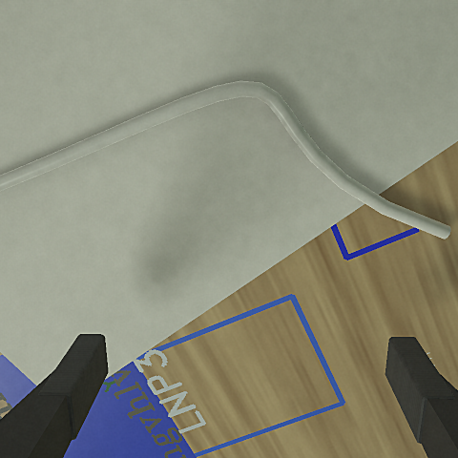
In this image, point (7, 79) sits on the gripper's left.
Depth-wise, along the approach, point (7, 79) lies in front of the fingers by 0.02m.
